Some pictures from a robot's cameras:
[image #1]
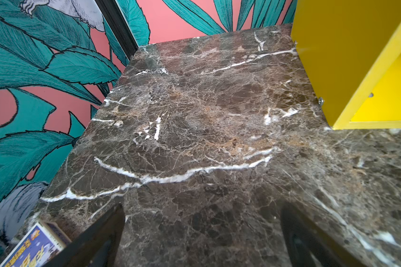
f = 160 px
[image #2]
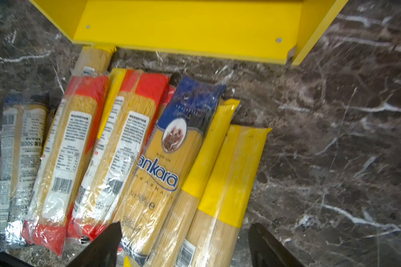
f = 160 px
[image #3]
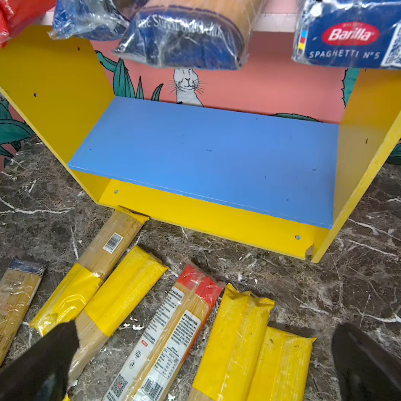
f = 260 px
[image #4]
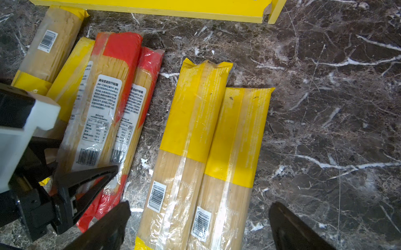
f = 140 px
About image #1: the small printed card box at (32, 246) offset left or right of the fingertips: 15.5 centimeters left
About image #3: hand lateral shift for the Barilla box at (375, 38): 8.6 centimeters right
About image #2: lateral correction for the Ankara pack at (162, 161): left
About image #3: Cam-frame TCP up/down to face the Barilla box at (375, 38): up
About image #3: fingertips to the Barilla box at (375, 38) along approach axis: 8.4 centimeters
